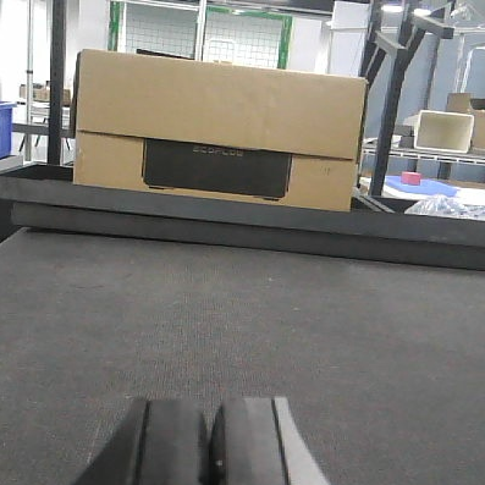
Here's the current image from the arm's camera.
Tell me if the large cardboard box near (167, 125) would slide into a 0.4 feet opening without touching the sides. no
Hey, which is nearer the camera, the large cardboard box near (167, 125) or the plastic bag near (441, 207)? large cardboard box
